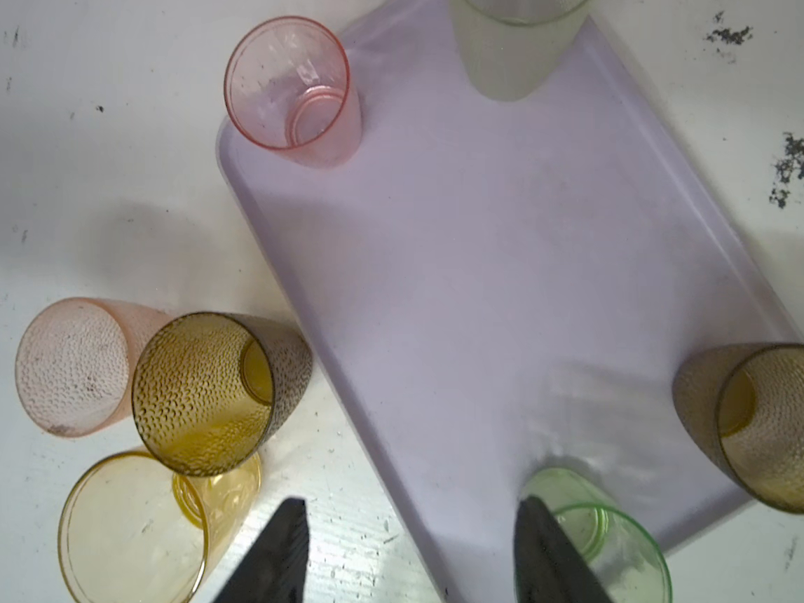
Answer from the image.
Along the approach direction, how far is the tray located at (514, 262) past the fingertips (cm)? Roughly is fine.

22

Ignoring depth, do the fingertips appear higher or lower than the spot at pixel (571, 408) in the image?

lower

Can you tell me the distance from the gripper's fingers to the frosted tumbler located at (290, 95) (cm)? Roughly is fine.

31

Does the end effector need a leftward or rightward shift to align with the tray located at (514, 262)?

right

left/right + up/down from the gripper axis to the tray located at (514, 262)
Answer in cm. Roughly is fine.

7 to the right, then 6 down

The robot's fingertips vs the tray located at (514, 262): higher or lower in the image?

lower

